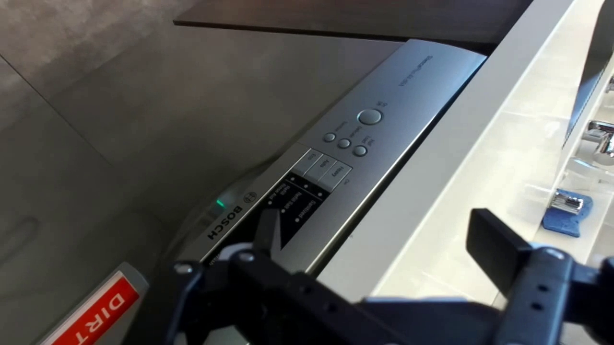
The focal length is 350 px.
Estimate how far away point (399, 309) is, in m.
0.09
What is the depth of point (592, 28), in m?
0.48
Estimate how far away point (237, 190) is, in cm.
32.2
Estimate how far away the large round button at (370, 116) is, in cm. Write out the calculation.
Actual span ≈ 2.2 cm
Edges: (358, 116), (381, 116)
Span in the image = 381 − 358 = 23 px
Depth = focal length × actual span / span in the image = 350 × 2.2 / 23 = 33.5 cm
